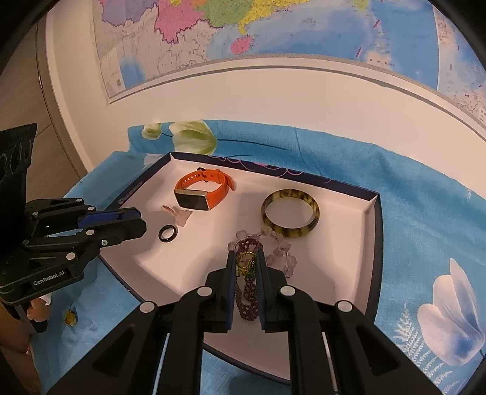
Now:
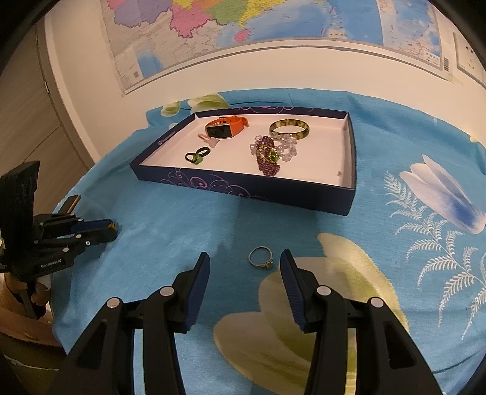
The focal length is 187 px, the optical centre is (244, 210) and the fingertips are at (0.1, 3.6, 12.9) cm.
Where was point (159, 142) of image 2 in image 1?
[120, 200]
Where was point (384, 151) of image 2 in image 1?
[410, 266]
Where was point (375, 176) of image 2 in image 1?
[390, 317]
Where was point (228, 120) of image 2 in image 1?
[208, 177]
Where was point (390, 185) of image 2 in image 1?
[402, 331]
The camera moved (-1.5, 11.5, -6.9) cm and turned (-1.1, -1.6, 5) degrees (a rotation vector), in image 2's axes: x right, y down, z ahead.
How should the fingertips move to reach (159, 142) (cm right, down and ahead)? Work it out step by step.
Same point in image 1: (120, 200)
Lens distortion: too large to triangulate
Depth ≈ 28.5 cm
Right of the camera ≈ -14.7 cm
Down from the camera ≈ -11.8 cm
From the fingertips = (right, down, depth) - fingertips = (-14.7, -11.8, 28.5) - (0.1, 3.6, 12.9) = (-14.8, -15.4, 15.6) cm
Between the fingers? no
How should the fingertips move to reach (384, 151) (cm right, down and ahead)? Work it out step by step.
Same point in image 1: (410, 266)
Lens distortion: too large to triangulate
Depth ≈ 19.2 cm
Right of the camera ≈ 19.1 cm
Down from the camera ≈ -8.0 cm
From the fingertips = (right, down, depth) - fingertips = (19.1, -8.0, 19.2) - (0.1, 3.6, 12.9) = (19.0, -11.6, 6.3) cm
Between the fingers? no
